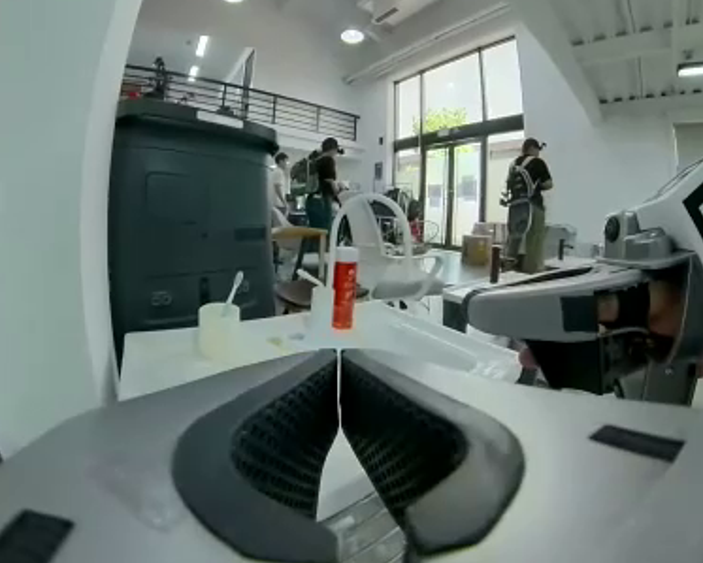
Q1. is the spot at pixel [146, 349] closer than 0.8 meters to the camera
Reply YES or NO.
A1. YES

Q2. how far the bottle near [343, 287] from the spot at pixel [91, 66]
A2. 0.7 meters

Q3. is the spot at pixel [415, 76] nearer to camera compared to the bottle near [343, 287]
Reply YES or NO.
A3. NO

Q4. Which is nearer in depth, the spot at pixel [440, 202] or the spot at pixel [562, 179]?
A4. the spot at pixel [562, 179]

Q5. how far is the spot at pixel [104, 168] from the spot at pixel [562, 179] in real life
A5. 5.3 meters

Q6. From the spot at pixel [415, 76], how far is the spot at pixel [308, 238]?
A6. 6.2 meters

